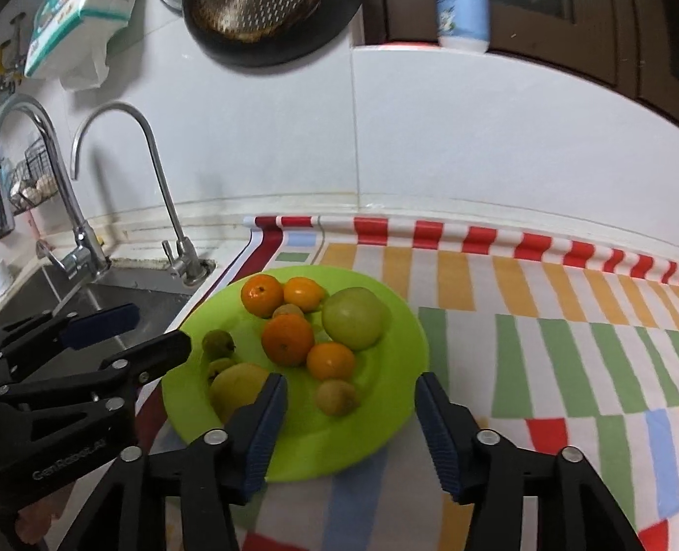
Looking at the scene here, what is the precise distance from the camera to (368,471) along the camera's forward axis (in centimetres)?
16.3

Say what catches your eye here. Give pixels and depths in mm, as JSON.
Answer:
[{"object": "yellow-green fruit", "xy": [236, 389], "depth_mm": 169}, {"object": "brown kiwi", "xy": [336, 396], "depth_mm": 188}, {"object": "lime green plate", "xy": [396, 362], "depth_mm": 219}, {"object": "striped cloth", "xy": [567, 352], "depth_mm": 215}, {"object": "large green apple", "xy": [353, 316], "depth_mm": 223}]

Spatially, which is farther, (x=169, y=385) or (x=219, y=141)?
(x=219, y=141)

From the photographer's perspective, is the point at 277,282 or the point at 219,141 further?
the point at 219,141

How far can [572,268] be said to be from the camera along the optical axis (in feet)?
1.036

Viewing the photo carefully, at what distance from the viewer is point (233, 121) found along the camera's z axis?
0.345 m

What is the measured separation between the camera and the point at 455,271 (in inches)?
12.88

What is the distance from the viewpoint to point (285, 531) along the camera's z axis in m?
0.131

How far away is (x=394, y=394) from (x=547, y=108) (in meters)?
0.342

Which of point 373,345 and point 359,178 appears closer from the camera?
point 373,345

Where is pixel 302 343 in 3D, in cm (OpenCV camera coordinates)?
(-2.7, 5.0, 21.8)

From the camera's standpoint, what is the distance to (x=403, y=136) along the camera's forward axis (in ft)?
1.041

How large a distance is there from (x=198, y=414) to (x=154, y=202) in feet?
1.360

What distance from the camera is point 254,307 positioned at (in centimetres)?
26.6

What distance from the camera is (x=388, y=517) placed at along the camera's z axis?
0.136 metres

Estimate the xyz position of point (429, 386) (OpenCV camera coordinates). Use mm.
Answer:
(32, 40, 100)

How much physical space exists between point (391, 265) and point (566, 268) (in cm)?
24.1

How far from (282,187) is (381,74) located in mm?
195
